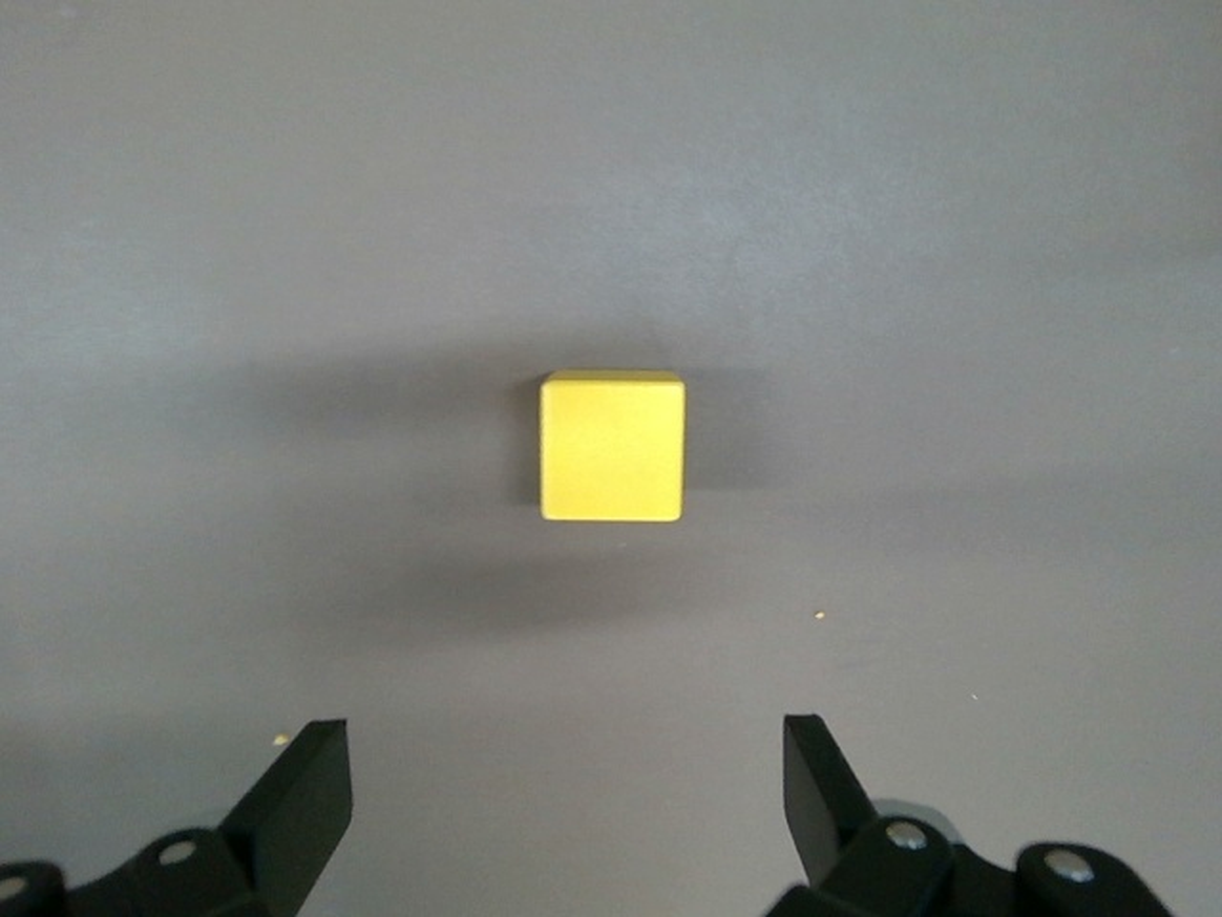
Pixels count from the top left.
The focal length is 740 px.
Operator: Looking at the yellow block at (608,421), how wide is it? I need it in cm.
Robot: Around 4.9 cm
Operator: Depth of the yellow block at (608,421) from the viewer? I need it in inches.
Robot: Around 10.1 in
